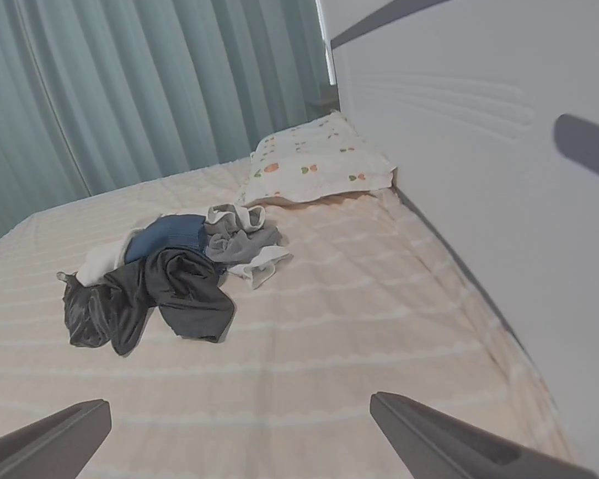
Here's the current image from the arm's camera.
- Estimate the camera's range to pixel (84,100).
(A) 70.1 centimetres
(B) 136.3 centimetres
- B
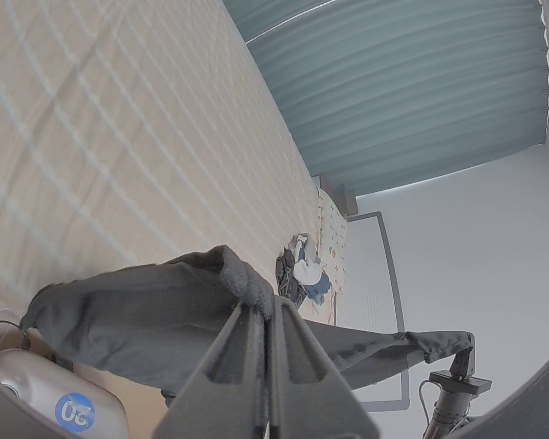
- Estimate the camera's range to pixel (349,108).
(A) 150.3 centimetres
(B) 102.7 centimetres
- A
